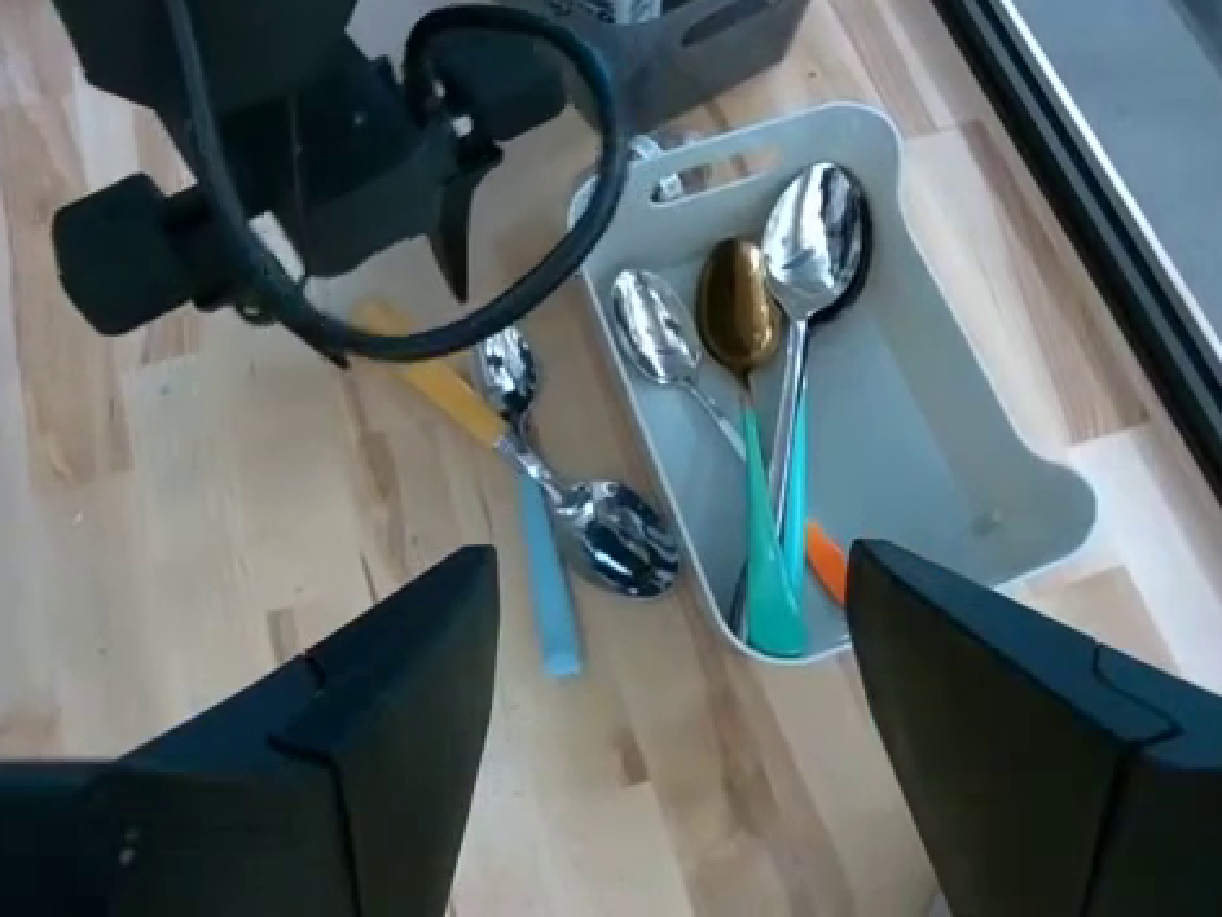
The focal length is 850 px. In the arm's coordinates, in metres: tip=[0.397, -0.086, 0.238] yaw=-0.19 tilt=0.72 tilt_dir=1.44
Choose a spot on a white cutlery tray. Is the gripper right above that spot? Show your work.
White cutlery tray: pixel (979, 503)
Spot straight below the gripper: (667, 710)
Gap right in the image ~ 0.130 m
Gap up in the image ~ 0.081 m
Image right, in the arm's axes = (cos(yaw), sin(yaw)) = (cos(-0.19), sin(-0.19)) = (0.982, -0.189)
Image up, in the arm's axes = (-sin(yaw), cos(yaw)) = (0.189, 0.982)
Move = gap right * image right + gap up * image up = 0.130 * (0.982, -0.189) + 0.081 * (0.189, 0.982) = (0.143, 0.055) m
Goal = tip + move = (0.397, -0.086) + (0.143, 0.055) = (0.540, -0.031) m
Distance to move = sqrt(0.143**2 + 0.055**2) = 0.153 m
Lined up (within 0.02 m)? 0.153 >= 0.02, so no
